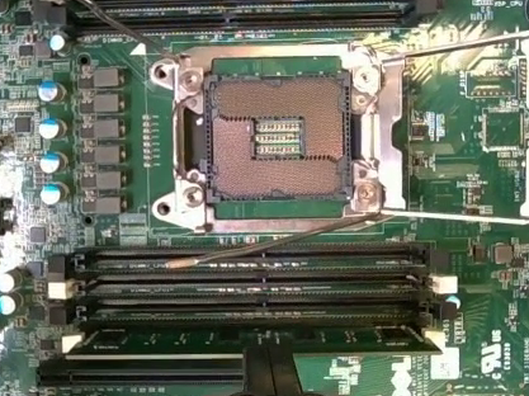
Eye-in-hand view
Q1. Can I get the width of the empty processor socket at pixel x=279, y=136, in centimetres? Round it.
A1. 6

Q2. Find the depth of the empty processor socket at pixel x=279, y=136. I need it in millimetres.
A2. 204

